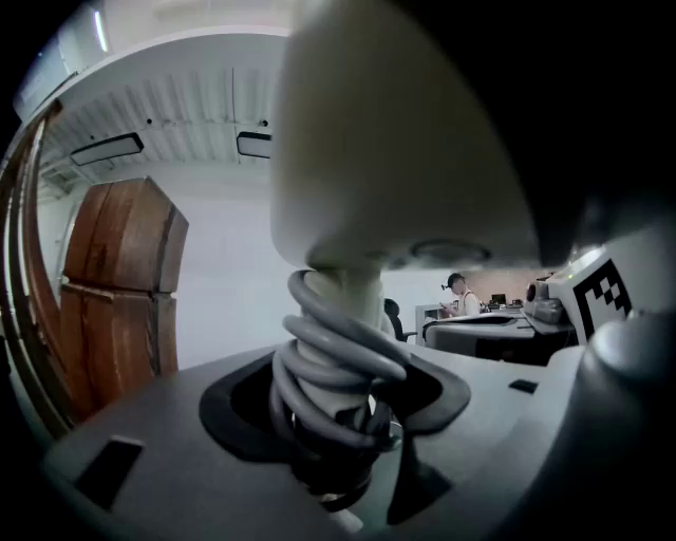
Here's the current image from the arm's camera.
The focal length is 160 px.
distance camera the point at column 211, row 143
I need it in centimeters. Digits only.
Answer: 121.3
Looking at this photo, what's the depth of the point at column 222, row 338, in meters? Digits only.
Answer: 1.201
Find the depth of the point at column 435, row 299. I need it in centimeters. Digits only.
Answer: 217.1
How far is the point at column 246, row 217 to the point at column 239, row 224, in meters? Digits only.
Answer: 0.114
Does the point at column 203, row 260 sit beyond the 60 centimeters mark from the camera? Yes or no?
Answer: Yes.
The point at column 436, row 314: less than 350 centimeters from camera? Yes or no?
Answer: Yes.
